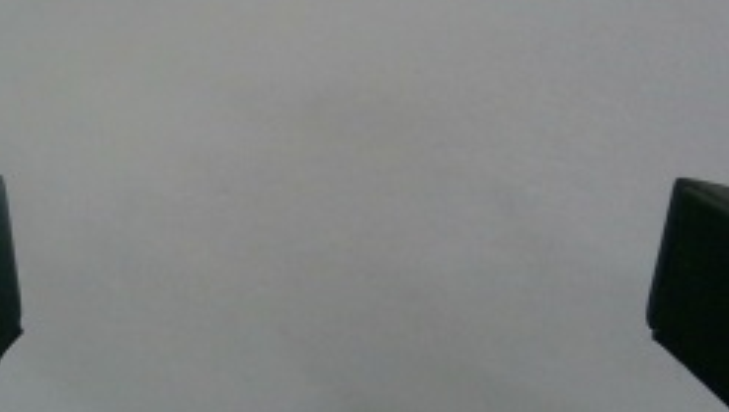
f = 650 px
lens-to-point at (386, 140) distance: 19.3 centimeters.
the point at (431, 102) depth from viewpoint: 20.0 centimeters.
the point at (285, 51) camera range: 21.1 centimeters.
sensor-to-point at (608, 37) distance: 21.4 centimeters.
